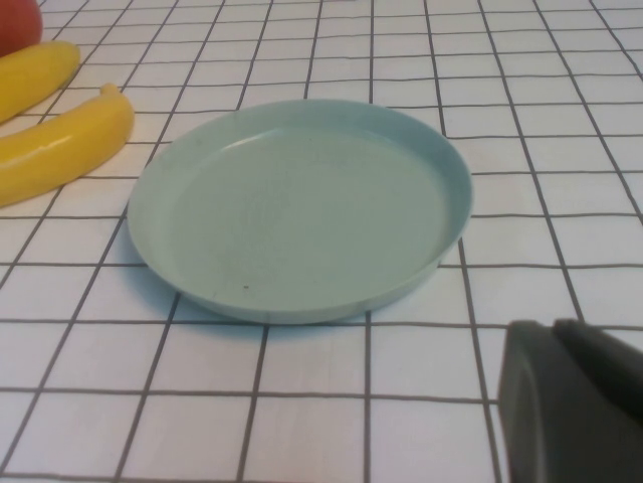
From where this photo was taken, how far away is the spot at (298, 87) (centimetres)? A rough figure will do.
It's 50 cm away.
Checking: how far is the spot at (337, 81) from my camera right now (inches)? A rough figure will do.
Depth: 20 in.
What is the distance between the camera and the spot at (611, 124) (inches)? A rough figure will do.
Maybe 17 in.
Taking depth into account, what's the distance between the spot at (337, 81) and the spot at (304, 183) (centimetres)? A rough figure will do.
Around 15 cm, point to point.
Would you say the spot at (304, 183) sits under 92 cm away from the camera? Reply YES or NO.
YES
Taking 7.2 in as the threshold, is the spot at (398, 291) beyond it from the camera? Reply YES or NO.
YES
